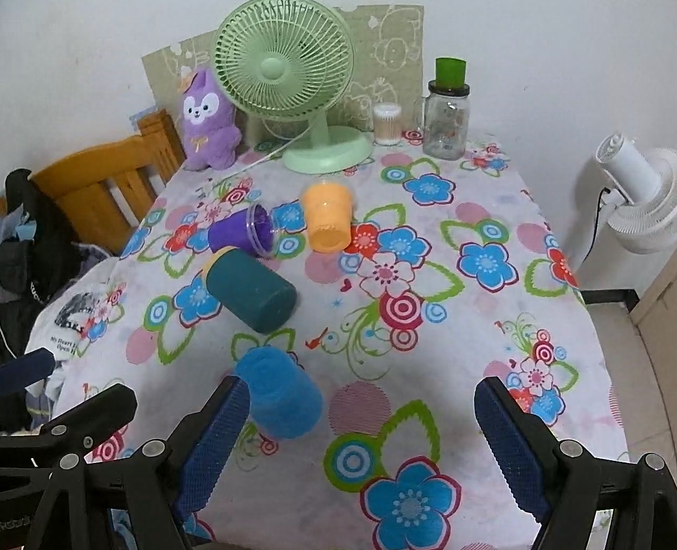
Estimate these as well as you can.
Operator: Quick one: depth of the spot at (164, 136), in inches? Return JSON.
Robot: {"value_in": 25}
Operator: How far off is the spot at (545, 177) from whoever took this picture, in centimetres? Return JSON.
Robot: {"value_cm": 70}
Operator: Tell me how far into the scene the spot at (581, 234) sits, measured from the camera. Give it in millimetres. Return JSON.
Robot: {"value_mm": 810}
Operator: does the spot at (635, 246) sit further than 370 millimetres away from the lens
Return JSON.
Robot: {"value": true}
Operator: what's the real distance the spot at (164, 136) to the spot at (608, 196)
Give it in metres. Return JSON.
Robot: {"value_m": 1.02}
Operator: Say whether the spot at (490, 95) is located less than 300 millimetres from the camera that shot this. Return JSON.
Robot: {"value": false}
